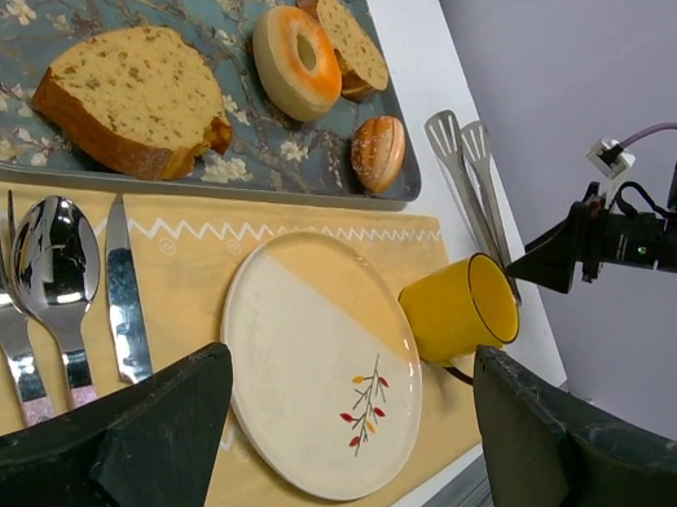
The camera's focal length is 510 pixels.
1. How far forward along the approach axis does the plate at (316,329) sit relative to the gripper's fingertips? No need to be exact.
approx. 0.15m
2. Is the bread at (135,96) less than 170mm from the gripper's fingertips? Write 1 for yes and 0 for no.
0
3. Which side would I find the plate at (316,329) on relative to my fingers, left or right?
left
